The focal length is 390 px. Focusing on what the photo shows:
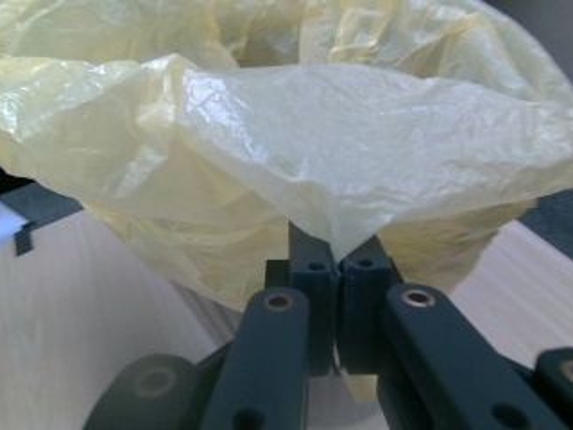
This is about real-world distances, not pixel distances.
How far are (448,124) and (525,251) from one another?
1.228 ft

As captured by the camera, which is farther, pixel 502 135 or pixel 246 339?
pixel 502 135

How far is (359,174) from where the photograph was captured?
10.4 cm

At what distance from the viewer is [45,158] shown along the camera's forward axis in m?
0.128

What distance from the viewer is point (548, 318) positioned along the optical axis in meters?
0.370

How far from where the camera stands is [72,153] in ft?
0.422

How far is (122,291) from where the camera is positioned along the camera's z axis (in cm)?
44.3

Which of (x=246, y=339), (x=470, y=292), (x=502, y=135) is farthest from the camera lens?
(x=470, y=292)

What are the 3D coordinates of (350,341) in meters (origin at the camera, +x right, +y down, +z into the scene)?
(0.014, 0.028, 0.085)

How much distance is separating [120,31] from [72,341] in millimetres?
331

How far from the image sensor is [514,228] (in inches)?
17.50

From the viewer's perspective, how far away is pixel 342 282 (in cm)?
8.4

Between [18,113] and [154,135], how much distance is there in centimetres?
4.7

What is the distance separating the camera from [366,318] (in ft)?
0.272

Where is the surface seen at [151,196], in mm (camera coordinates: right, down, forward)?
(-45, -6, 130)

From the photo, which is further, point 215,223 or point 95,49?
point 95,49
